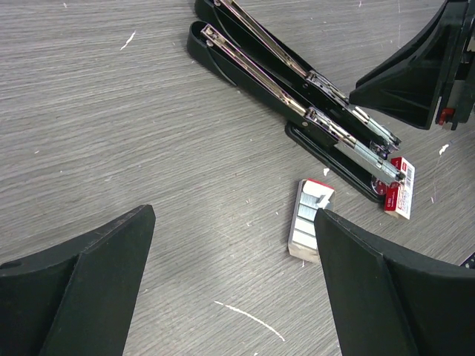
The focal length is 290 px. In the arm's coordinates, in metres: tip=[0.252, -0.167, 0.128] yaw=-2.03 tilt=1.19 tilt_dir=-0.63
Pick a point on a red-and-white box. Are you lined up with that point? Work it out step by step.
Red-and-white box: at (398, 202)
Going straight down, the gripper lands at: (181, 231)
Gap right in the picture ≈ 0.244 m
Gap up in the picture ≈ 0.044 m
Picture right, in the arm's axes = (cos(yaw), sin(yaw)) = (cos(-2.03), sin(-2.03)) = (-0.443, -0.896)
Picture up, in the arm's axes = (-sin(yaw), cos(yaw)) = (0.896, -0.443)
Move = gap right × picture right + gap up × picture up = 0.244 × (-0.443, -0.896) + 0.044 × (0.896, -0.443) = (-0.069, -0.238) m
Goal = tip + move = (0.252, -0.167) + (-0.069, -0.238) = (0.183, -0.405) m
Length of the move = √((-0.069)² + (-0.238)²) = 0.248 m
Lined up (within 0.02 m)? 0.248 ≥ 0.02, so no
